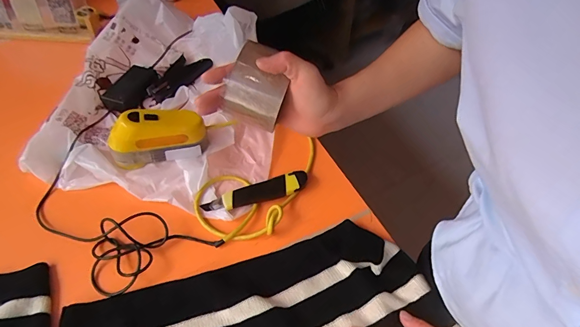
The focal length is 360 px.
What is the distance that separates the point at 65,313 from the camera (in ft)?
1.526

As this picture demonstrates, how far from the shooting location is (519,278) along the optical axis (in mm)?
356

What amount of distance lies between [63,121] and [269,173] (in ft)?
1.220

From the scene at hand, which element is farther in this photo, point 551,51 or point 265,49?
point 265,49

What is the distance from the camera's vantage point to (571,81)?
0.728ft

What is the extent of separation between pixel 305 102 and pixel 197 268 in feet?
0.979

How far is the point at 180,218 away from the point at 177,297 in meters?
0.127

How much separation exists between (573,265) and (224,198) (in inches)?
17.47

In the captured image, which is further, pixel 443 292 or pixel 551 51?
pixel 443 292

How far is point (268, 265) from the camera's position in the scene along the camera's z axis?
52.1cm

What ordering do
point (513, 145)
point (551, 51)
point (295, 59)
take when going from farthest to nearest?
point (295, 59)
point (513, 145)
point (551, 51)

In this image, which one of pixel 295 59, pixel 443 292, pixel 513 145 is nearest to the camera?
pixel 513 145

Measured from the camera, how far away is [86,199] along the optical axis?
23.32 inches

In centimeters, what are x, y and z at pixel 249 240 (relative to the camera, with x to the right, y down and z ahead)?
(-6.2, 11.6, 55.0)

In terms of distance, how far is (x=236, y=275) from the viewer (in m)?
0.510

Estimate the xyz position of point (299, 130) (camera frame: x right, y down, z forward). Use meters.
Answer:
(0.011, -0.037, 0.415)

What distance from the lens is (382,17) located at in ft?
6.703

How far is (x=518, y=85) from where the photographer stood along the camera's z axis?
0.250 metres

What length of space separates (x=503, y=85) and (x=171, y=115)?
1.626ft

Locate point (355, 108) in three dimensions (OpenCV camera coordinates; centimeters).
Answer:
(7.4, -6.2, 41.1)

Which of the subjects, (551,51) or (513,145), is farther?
(513,145)

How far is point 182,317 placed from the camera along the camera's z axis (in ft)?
1.544

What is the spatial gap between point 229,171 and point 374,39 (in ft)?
5.870
